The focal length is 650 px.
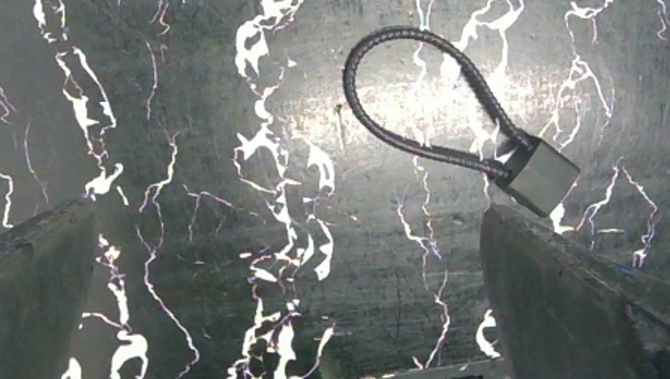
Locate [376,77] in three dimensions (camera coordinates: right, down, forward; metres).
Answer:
(0.022, -0.059, 0.339)

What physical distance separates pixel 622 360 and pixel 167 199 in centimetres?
28.4

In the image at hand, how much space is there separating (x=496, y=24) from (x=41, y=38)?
0.23 metres

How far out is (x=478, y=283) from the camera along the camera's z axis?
15.40 inches

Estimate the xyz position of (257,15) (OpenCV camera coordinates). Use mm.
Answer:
(-39, -87, 318)

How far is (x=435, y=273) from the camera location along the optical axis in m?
0.38

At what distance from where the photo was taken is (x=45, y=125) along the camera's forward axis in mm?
319

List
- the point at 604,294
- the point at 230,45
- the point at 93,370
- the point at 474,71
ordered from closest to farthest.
the point at 604,294, the point at 230,45, the point at 474,71, the point at 93,370

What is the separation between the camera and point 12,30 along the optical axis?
300 millimetres

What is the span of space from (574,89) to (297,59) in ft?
0.51

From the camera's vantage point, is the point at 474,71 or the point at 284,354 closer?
the point at 474,71

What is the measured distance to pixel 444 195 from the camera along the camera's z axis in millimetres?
368

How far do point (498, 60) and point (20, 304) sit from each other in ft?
0.95

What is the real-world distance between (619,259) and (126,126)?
296 millimetres

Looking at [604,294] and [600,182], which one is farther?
[600,182]

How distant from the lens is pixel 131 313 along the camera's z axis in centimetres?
36.1

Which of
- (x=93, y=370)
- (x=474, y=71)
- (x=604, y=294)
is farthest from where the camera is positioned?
(x=93, y=370)

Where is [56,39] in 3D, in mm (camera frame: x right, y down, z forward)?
(-137, -74, 305)

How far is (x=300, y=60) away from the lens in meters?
0.33

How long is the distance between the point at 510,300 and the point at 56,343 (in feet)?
0.29

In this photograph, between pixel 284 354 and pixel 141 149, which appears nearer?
pixel 141 149

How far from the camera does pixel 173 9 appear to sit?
1.017 ft

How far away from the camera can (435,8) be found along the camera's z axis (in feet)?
1.09
